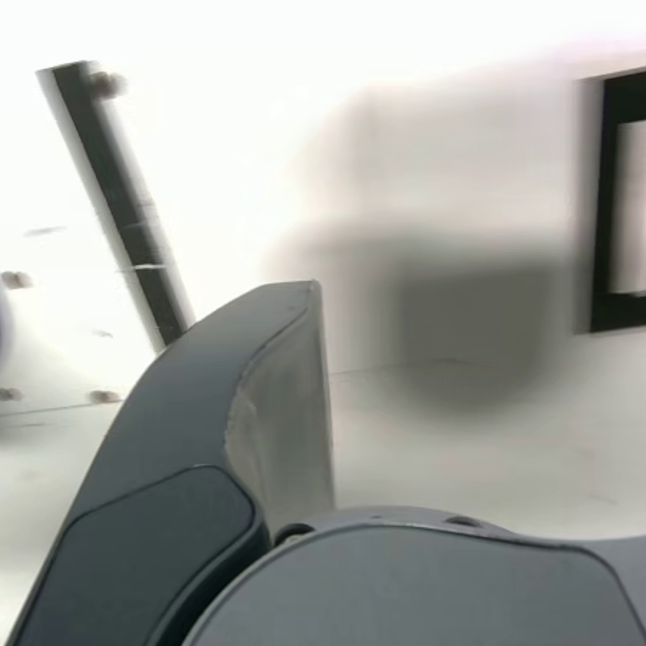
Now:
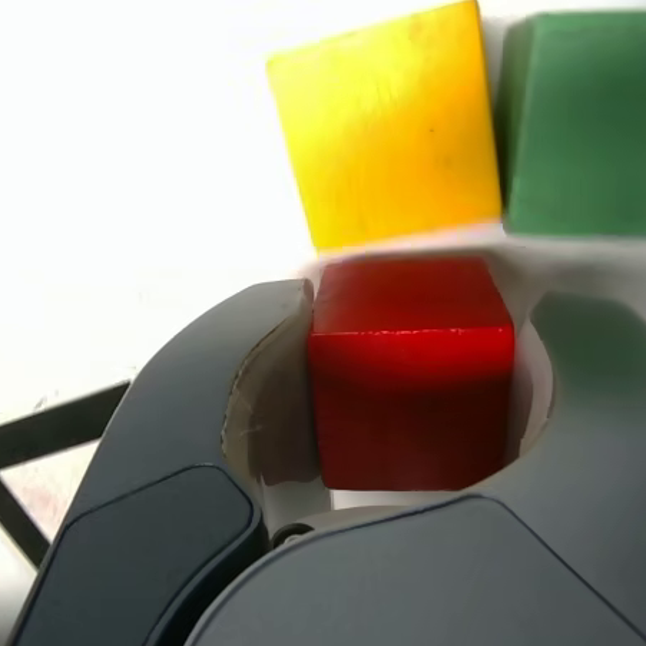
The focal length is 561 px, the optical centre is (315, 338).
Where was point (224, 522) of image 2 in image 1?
on the gripper
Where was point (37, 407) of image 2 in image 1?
out of view
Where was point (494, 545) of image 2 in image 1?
on the gripper
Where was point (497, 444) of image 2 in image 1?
out of view
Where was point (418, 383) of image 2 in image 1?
out of view
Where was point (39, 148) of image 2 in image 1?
out of view
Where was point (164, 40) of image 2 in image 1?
out of view
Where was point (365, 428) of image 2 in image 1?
out of view
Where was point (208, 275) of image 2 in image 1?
out of view
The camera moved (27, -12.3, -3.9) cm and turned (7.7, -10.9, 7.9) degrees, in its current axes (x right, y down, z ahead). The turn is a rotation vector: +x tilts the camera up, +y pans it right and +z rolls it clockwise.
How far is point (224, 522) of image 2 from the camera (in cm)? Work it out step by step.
Same point in image 1: it moves with the camera, so can't triangulate
Depth ≈ 6.8 cm
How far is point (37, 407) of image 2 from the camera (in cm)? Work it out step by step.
Same point in image 1: out of view, so can't triangulate
Depth ≈ 20.6 cm
